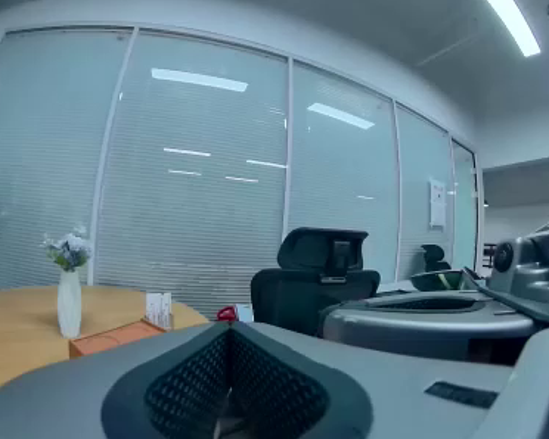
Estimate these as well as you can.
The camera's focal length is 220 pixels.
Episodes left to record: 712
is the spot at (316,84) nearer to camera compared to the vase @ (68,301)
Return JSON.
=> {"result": false}
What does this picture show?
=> It shows an office with glass partition walls, a black office chair, and a round wooden table holding a white vase of flowers, seen past grey robot or gripper parts in the foreground.
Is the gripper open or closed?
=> It isn't clear from this view whether the gripper is open or closed.
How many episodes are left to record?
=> 712 episodes
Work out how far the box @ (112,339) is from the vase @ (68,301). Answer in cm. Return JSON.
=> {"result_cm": 19.2}
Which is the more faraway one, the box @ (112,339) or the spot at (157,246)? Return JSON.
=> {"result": "spot at (157,246)"}
